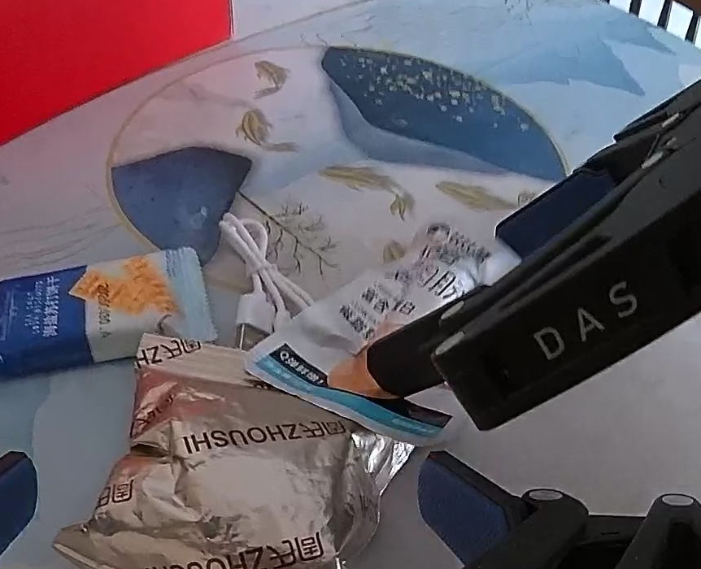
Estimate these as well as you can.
Given the surface at (538, 219) and the surface at (494, 173), return the one farther from the camera. Answer in JSON.
Answer: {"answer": "surface at (494, 173)"}
Now determine: the surface at (93, 408) or the surface at (401, 262), which is farther from the camera? Answer in JSON.
Answer: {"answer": "surface at (401, 262)"}
depth of the surface at (440, 24)
[m] Answer in JSON.
Answer: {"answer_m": 0.453}
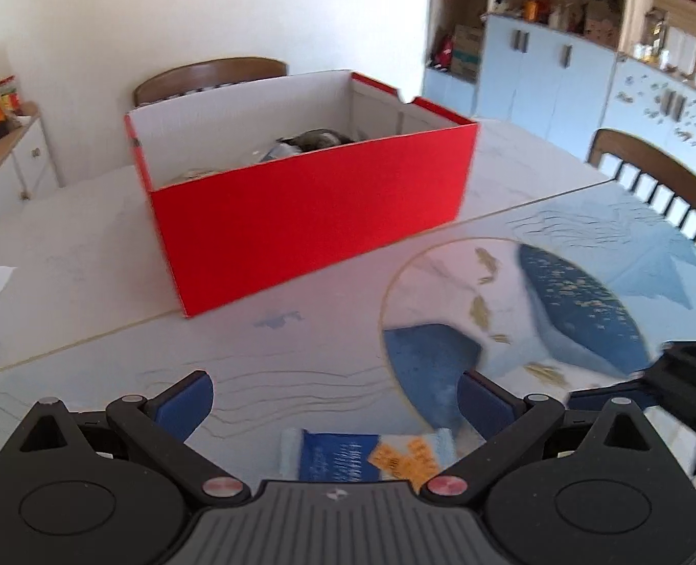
Given the surface at (426, 247) and the surface at (526, 419), return the one farther from the camera. Answer in JSON.
Answer: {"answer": "surface at (426, 247)"}
Now determine: the surface at (631, 108) or the surface at (490, 246), which is farther from the camera? Answer in JSON.
Answer: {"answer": "surface at (631, 108)"}
depth of the surface at (310, 258)
[m] Answer in JSON.
Answer: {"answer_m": 0.298}
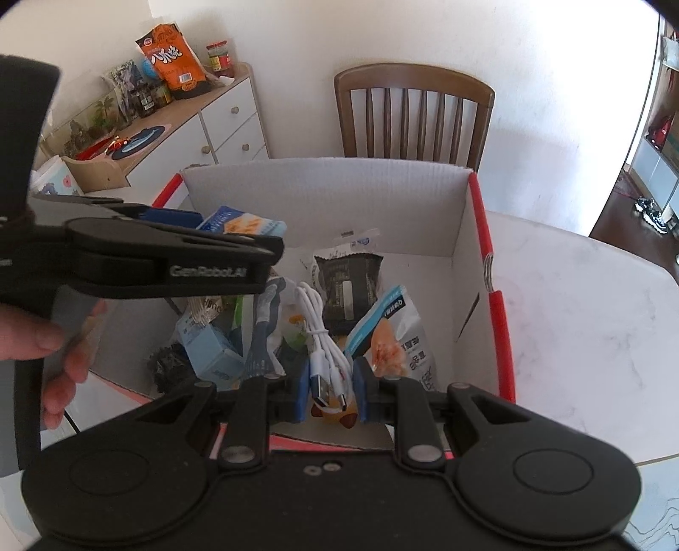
Given the surface at (414, 399) and the surface at (185, 379), return the one farther from the camera. Answer in JSON.
Answer: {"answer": "surface at (185, 379)"}
Now determine: the surface at (141, 192) or the surface at (188, 155), which is farther from the camera? Answer in JSON.
Answer: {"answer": "surface at (188, 155)"}
depth of the surface at (100, 147)
[m] Answer in JSON.
Answer: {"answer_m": 0.574}
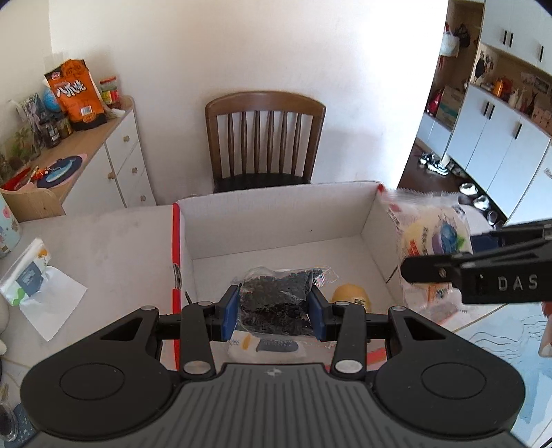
Given the surface at (269, 212) and the surface at (318, 38), return the one farther from the camera. Answer in JSON.
Answer: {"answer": "surface at (318, 38)"}
Now determine: the surface at (209, 358) or the surface at (136, 102), which is farther from the camera? Answer in JSON.
Answer: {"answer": "surface at (136, 102)"}
depth of the surface at (169, 213)
[m] Answer in JSON.
Answer: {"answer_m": 0.428}
